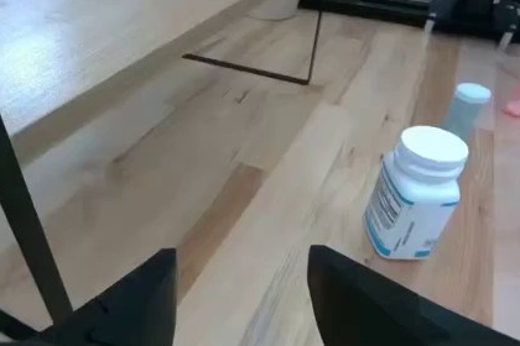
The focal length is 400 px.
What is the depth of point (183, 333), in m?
0.241
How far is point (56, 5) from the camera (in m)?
0.233
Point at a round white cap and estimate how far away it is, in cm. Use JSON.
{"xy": [472, 93], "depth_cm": 34.3}
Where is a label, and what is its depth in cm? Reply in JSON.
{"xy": [406, 224], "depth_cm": 25.7}
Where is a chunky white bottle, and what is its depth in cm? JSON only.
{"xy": [415, 199], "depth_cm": 24.5}
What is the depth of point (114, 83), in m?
0.165
